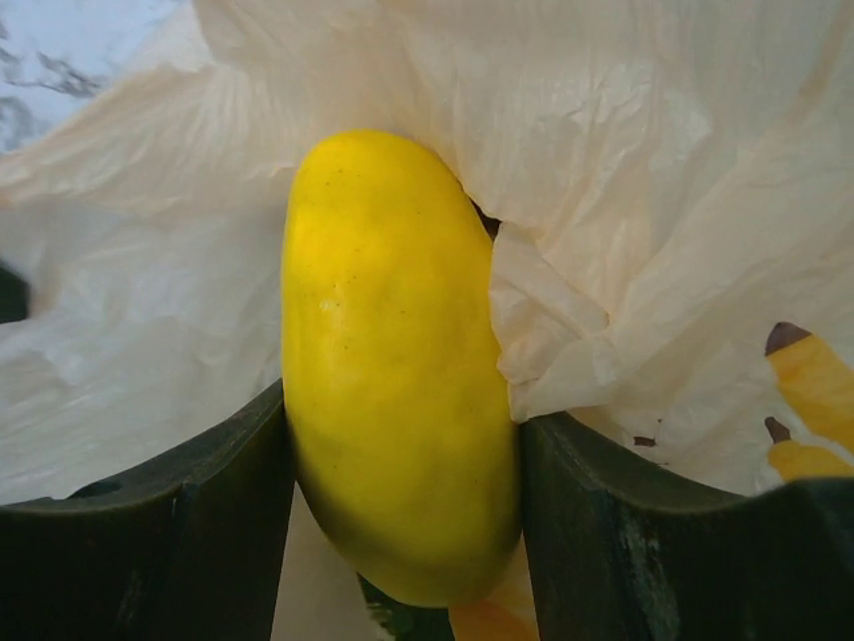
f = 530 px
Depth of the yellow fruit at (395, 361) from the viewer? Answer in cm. about 10.8 centimetres
